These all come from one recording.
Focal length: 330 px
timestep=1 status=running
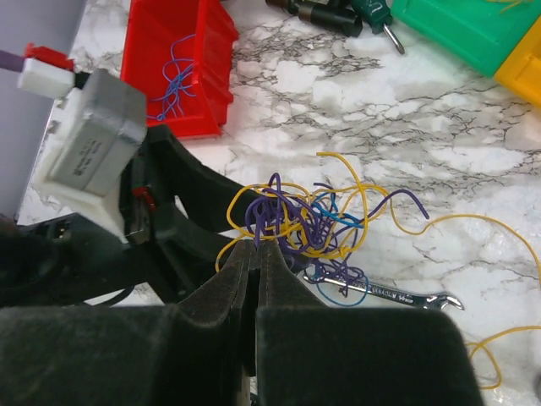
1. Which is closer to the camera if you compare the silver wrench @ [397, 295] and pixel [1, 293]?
That would be pixel [1, 293].
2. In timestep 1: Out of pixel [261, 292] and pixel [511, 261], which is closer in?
Pixel [261, 292] is nearer.
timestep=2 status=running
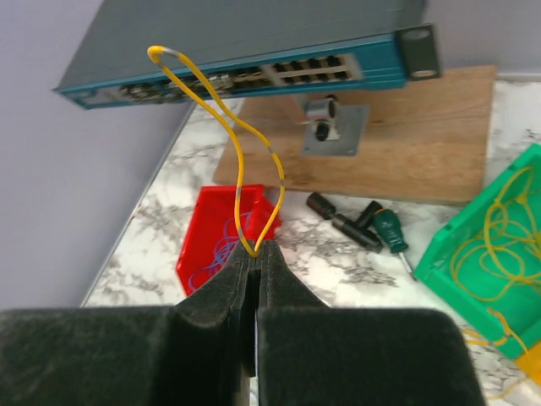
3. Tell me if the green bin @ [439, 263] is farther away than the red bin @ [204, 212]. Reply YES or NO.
NO.
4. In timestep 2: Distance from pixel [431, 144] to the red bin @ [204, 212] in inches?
Around 13.9 inches, point to point.
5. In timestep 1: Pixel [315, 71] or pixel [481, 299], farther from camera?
My answer is pixel [315, 71].
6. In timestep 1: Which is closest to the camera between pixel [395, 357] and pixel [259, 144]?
Pixel [395, 357] is nearer the lens.
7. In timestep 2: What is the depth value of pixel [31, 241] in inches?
24.5 inches, roughly.
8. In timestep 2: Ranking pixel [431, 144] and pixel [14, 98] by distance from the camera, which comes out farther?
Pixel [14, 98].
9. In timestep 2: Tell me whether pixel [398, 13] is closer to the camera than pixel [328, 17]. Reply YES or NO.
YES.
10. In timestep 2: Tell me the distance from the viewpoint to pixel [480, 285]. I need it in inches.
Around 14.6 inches.
